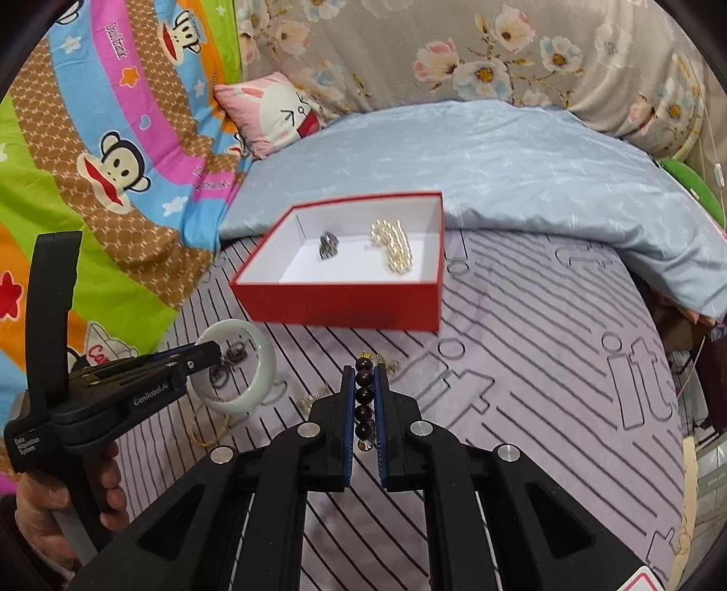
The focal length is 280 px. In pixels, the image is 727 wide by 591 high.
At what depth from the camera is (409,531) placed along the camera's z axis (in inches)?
6.10

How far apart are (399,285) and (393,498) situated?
17.2cm

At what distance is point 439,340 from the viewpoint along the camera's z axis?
26.3 cm

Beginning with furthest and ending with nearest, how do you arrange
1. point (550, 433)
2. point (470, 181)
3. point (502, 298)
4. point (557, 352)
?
point (470, 181) → point (502, 298) → point (557, 352) → point (550, 433)

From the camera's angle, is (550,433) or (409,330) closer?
(550,433)

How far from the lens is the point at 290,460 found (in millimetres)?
66

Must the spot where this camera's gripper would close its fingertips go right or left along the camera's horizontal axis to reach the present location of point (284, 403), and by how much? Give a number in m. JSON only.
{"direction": "left", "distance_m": 0.079}

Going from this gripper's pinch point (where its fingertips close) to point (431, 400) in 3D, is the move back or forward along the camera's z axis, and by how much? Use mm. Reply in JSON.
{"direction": "forward", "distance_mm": 95}

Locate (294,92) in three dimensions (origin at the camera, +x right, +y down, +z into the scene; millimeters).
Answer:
(-274, -829, 843)

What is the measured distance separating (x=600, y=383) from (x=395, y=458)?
0.236 meters

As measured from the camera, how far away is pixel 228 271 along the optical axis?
17.42 inches

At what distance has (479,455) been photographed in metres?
0.068

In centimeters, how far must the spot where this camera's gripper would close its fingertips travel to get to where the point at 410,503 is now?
12.2

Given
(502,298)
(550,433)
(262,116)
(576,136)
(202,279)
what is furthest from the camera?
(262,116)

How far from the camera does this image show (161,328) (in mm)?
406

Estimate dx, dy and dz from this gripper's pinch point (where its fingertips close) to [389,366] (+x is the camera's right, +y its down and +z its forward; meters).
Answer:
(0.021, 0.019, 0.127)

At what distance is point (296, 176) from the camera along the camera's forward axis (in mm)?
583

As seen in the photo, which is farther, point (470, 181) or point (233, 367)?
point (470, 181)

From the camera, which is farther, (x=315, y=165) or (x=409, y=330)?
(x=315, y=165)

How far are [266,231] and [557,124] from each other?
0.975m

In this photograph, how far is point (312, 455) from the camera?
7.2 centimetres

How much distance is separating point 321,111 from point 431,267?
40.43 inches

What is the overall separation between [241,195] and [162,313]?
335 millimetres

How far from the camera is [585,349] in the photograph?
209 mm

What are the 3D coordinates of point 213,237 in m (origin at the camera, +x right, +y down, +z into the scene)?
(-0.305, -0.137, 0.497)

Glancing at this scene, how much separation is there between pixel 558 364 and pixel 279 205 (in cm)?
50.0

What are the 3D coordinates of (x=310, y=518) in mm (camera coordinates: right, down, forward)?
(-43, 168, 174)
